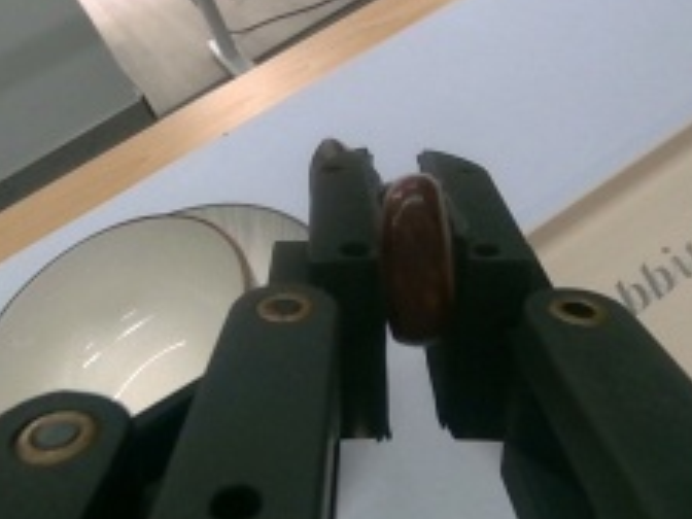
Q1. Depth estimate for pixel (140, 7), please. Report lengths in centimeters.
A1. 243.7

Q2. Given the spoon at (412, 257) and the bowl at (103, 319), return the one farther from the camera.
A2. bowl

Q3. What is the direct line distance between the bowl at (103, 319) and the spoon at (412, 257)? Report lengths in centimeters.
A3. 22.9

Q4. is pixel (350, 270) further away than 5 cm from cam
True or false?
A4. True.

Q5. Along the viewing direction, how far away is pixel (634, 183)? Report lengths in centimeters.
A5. 30.8

